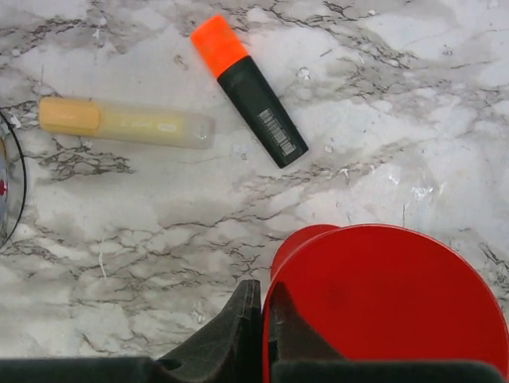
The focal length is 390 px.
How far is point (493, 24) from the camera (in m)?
0.257
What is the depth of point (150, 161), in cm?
27.8
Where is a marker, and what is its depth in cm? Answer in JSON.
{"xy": [234, 68], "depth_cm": 25.2}
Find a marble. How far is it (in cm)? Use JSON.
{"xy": [443, 113], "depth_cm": 26.6}
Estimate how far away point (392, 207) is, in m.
0.277
